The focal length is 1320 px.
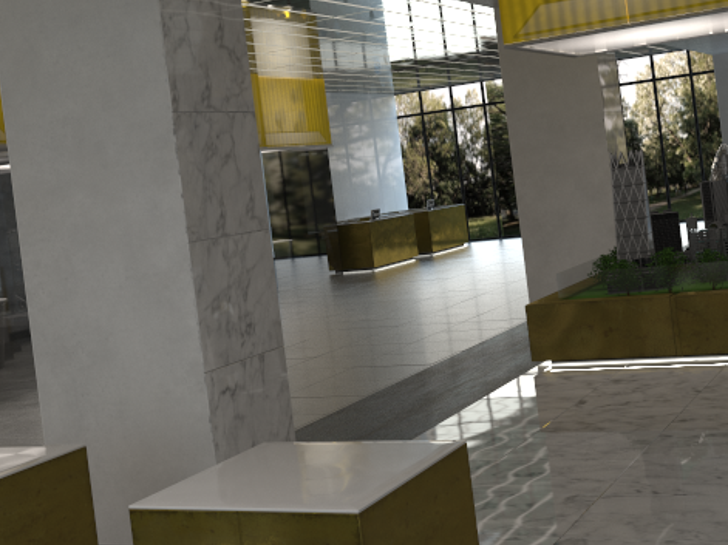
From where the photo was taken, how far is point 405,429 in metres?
14.3

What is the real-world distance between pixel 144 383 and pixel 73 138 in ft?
6.65

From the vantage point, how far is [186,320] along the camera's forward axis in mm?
10033

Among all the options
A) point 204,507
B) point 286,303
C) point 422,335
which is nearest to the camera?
point 204,507

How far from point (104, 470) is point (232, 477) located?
363 centimetres

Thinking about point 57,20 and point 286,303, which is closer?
point 57,20

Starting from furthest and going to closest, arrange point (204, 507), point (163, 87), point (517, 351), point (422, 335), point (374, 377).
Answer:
point (422, 335), point (517, 351), point (374, 377), point (163, 87), point (204, 507)

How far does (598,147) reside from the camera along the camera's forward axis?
74.2ft

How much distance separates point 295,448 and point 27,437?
30.2 feet

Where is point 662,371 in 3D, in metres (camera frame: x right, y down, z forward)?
(3.47, 1.16, 16.46)

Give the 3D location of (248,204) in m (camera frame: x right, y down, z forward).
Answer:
(-0.97, -0.56, 10.87)

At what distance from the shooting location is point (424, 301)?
28.5m

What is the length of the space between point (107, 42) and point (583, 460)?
554 centimetres

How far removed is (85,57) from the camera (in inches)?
399

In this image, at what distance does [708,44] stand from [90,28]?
30836mm

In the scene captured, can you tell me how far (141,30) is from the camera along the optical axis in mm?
9912

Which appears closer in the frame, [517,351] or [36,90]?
[36,90]

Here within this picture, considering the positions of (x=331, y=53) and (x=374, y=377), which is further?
(x=331, y=53)

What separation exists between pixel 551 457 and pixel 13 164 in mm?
5461

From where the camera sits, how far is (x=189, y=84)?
10.1 meters

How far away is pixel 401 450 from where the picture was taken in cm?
748

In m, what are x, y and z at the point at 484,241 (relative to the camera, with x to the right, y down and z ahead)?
(4.27, -1.16, 49.55)

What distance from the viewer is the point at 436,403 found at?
51.6 ft
